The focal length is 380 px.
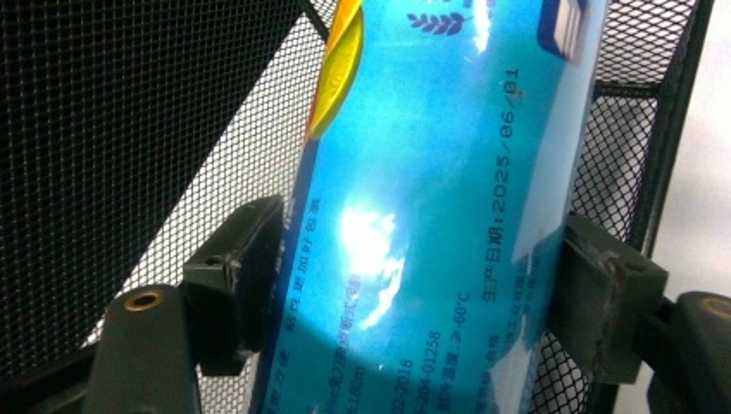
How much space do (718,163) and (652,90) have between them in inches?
1.55

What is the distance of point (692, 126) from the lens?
0.498 feet

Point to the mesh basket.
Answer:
(130, 130)

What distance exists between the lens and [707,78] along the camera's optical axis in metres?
0.157

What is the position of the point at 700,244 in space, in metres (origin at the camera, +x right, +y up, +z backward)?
(0.121, -0.013, -0.134)

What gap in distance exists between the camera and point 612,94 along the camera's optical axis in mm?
168

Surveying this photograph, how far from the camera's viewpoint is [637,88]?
0.534 feet

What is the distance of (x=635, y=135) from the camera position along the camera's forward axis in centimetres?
15.9

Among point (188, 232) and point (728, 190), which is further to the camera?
point (188, 232)

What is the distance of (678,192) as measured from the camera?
0.470ft

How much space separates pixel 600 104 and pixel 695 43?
5.7 cm

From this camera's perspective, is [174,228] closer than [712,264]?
No

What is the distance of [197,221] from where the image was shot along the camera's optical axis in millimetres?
262

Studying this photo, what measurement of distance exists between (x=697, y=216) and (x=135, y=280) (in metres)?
0.313

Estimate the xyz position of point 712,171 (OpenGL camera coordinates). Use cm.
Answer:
(13.2, 1.3, -14.2)

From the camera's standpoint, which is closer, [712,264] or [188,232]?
[712,264]

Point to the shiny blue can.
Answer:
(431, 173)

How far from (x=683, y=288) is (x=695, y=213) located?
1.18 inches

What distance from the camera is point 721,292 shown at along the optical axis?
0.410 ft
